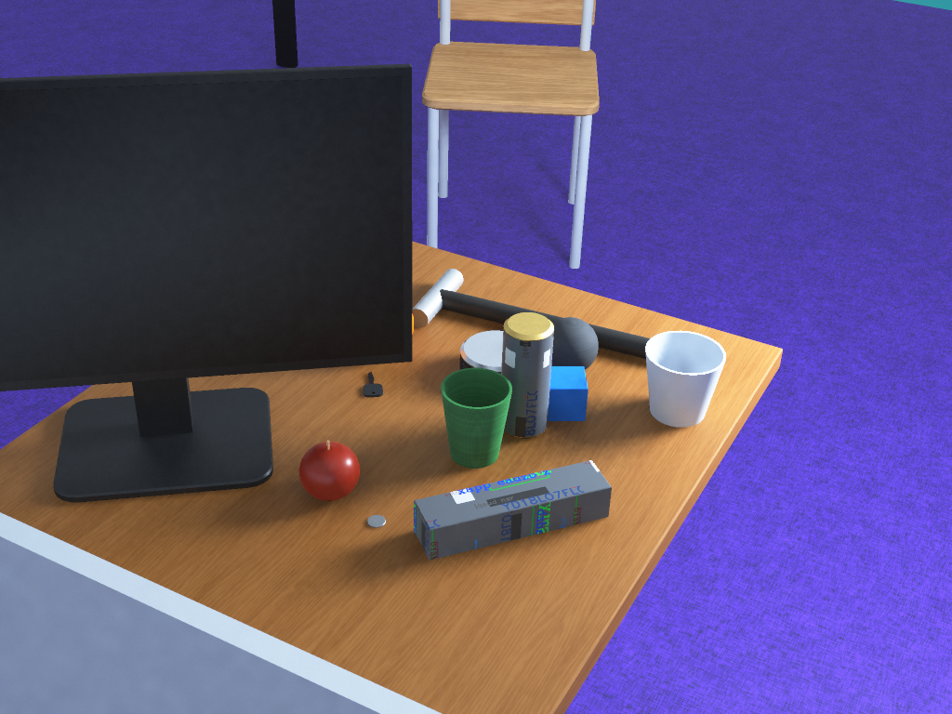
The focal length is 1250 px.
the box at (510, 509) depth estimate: 1.20m
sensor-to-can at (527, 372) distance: 1.31m
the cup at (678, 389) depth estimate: 1.34m
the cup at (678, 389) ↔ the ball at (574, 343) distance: 0.14m
